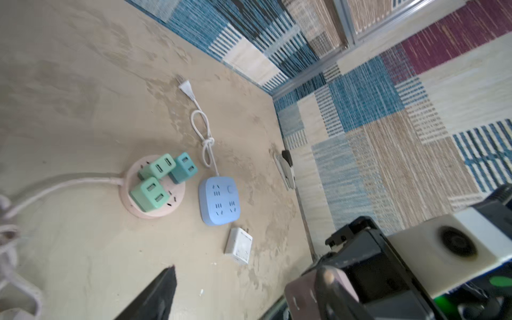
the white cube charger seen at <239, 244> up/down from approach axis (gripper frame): 0.26 m down
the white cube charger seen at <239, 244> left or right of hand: left
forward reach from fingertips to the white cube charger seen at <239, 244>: 0.21 m
